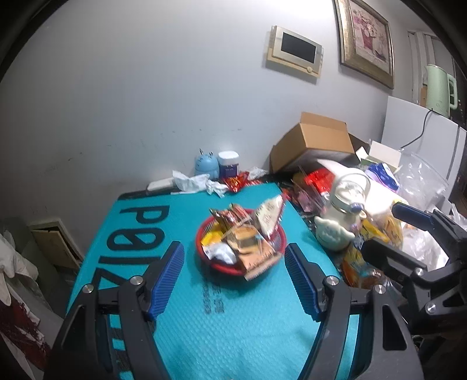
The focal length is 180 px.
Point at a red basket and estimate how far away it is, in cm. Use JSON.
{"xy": [278, 242], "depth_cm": 33.7}
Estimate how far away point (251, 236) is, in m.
0.302
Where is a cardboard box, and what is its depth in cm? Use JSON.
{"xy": [318, 136], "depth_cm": 48.4}
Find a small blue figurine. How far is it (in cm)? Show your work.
Location: (206, 164)
Edges: (195, 161), (219, 167)
Size in pixels = sqrt((219 - 195)^2 + (167 - 161)^2) = 25 px
Real size ≈ 8.3 cm
Depth = focal length * real size / size in pixels = 180 * 8.3 / 25 = 59.8 cm
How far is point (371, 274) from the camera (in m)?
0.226
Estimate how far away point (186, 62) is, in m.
0.444
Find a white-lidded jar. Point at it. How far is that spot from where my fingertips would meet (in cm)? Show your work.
Where the fingertips would meet: pixel (232, 244), depth ≈ 13.1 cm
White-lidded jar: pixel (227, 158), depth ≈ 59.8 cm
Ahead = object depth - fingertip depth = 59.8 - 13.1 = 46.7 cm
Right of the fingertips ≈ -1.5 cm
Down from the fingertips ≈ -16.7 cm
Straight-line distance = sqrt(ahead^2 + right^2 + down^2) = sqrt(46.7^2 + (-1.5)^2 + (-16.7)^2) = 49.6 cm
